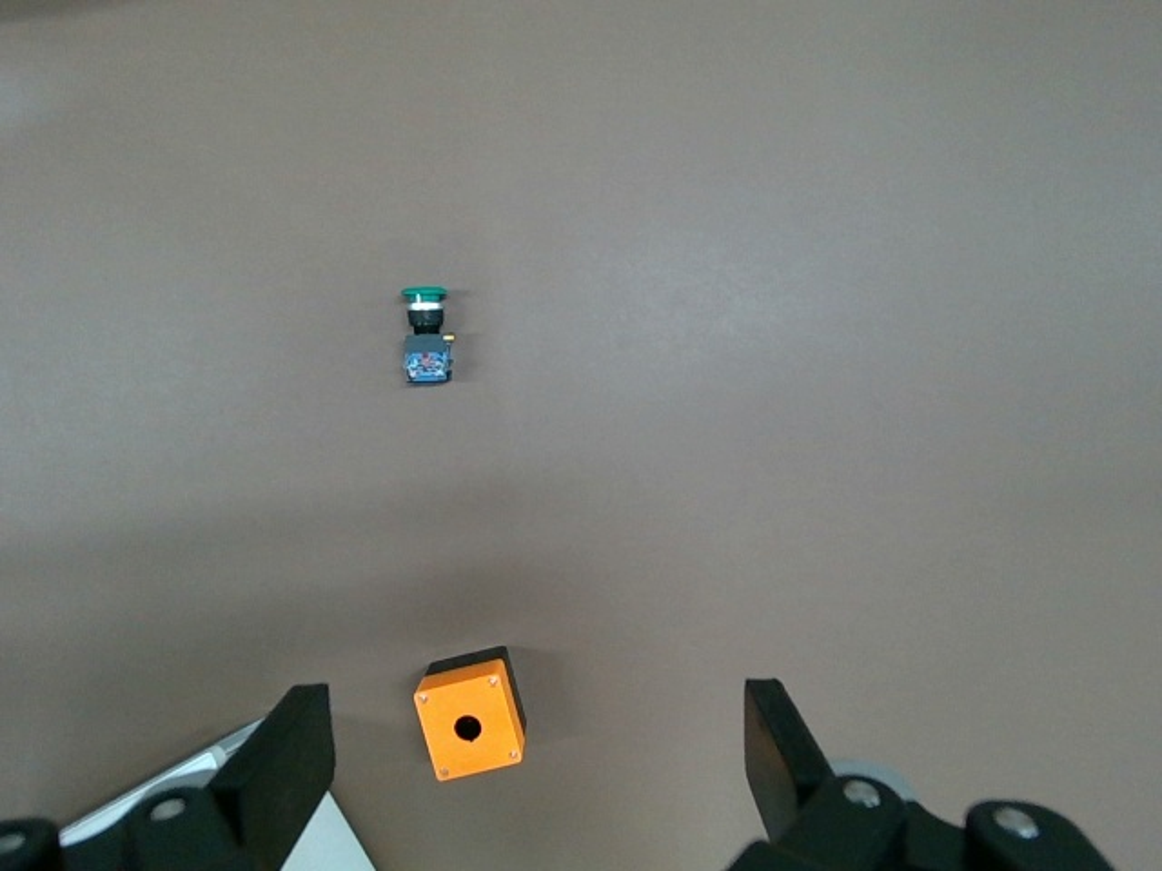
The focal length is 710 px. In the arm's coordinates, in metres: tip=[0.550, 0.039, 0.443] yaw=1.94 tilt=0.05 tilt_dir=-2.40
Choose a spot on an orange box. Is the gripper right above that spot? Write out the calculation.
Orange box: pixel (469, 708)
Spot straight below the gripper: (578, 472)
Offset right in the image: about -0.089 m
Offset up in the image: about -0.183 m
Image right, in the arm's axes = (cos(yaw), sin(yaw)) = (cos(1.94), sin(1.94)) = (-0.361, 0.933)
Image up, in the arm's axes = (-sin(yaw), cos(yaw)) = (-0.933, -0.361)
Move = offset right * image right + offset up * image up = -0.089 * (-0.361, 0.933) + (-0.183) * (-0.933, -0.361) = (0.203, -0.017) m
Goal = tip + move = (0.550, 0.039) + (0.203, -0.017) = (0.753, 0.022) m
Distance to move = sqrt(0.203^2 + (-0.017)^2) = 0.204 m
Lined up (within 0.02 m)? 0.204 >= 0.02, so no
